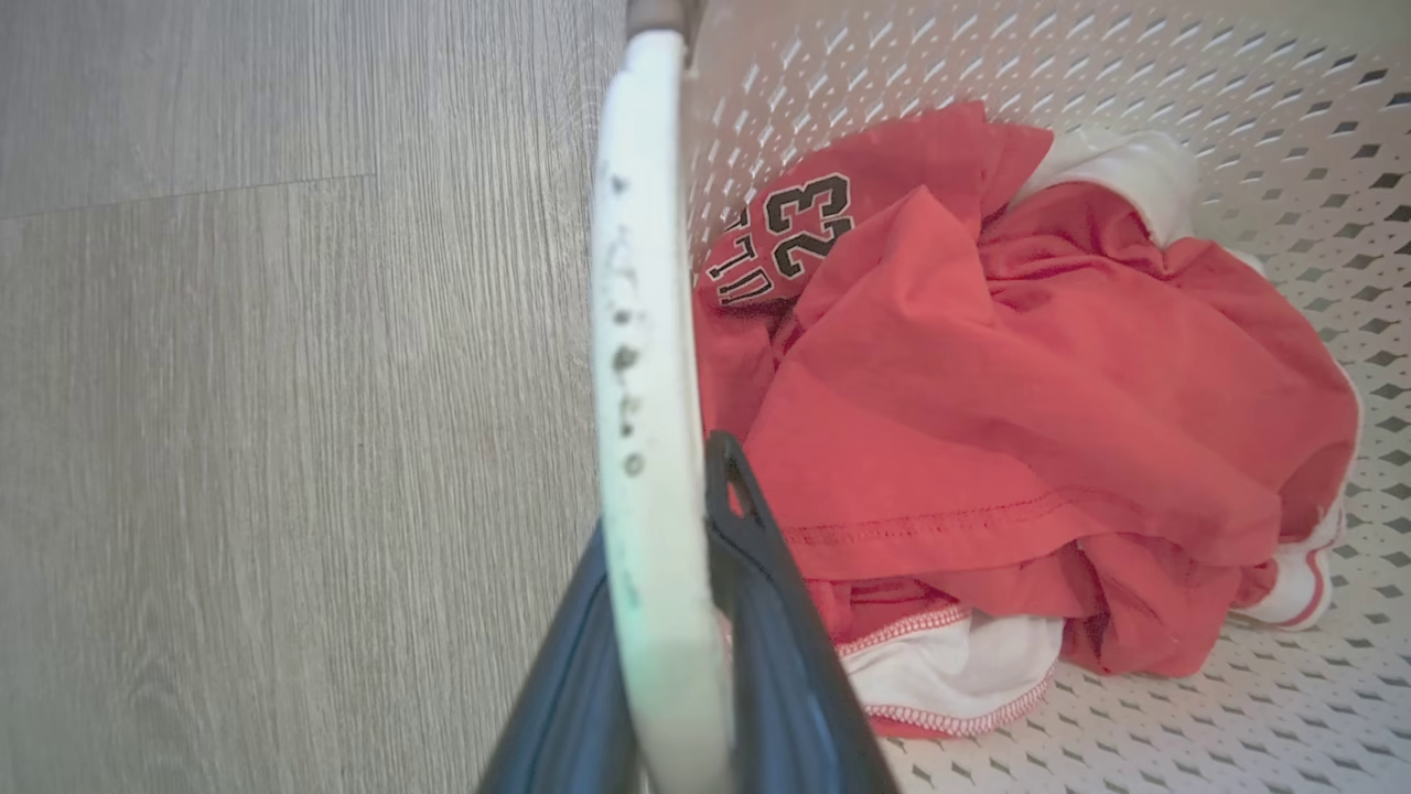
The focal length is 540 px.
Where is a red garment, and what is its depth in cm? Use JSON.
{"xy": [1036, 404], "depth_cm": 14.1}
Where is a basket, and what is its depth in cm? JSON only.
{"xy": [786, 73], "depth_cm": 15.0}
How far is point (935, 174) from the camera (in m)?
0.173
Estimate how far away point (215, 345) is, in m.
0.244
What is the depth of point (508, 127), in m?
0.274
